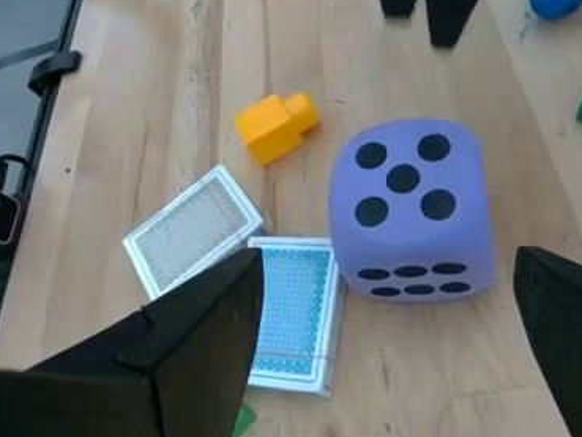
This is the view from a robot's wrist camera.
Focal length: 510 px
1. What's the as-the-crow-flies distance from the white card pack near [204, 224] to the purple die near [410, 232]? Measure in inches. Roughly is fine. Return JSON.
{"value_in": 7}
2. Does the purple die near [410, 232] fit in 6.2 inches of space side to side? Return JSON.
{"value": true}
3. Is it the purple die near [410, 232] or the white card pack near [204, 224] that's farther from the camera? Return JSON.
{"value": "white card pack"}
